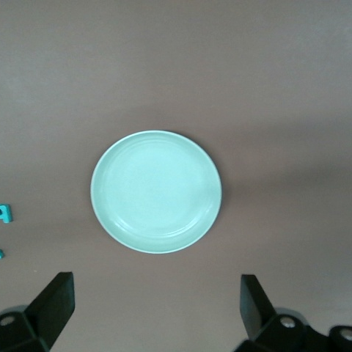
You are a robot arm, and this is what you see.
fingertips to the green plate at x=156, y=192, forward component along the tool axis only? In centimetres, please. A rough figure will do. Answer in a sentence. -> The gripper's remaining advance to be level with the green plate at x=156, y=192 is 29 centimetres.
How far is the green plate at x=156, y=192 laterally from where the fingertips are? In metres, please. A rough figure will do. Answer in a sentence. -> Centering the tool tip on the green plate at x=156, y=192 calls for a sideways translation of 0.02 metres to the left.
